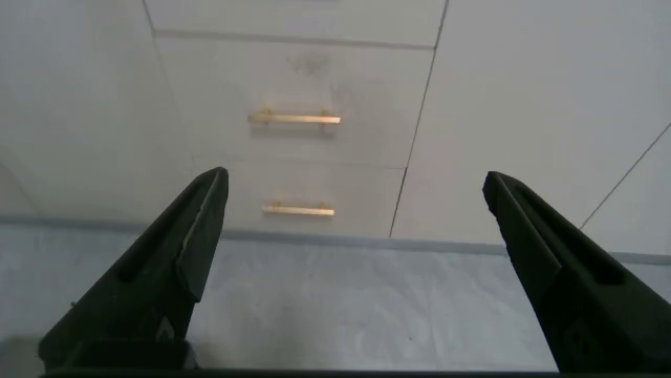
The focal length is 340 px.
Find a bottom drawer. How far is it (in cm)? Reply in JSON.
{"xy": [274, 189], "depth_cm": 73.7}
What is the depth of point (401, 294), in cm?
80.2
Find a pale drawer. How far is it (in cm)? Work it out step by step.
Location: (383, 21)
Edges: (152, 23), (439, 23)
Span in pixels = 439 - 152 = 287 px
Physical span ≈ 40.7 cm
Distance from the camera = focal length × physical span / span in pixels = 340 × 40.7 / 287 = 48.2 cm
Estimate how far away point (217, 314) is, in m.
0.743
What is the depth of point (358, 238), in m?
0.885
